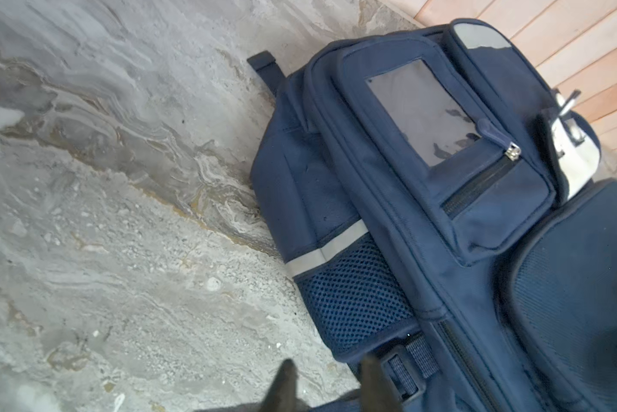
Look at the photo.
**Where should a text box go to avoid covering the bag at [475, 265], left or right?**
left

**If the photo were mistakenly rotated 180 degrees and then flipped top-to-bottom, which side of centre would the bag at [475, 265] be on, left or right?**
left

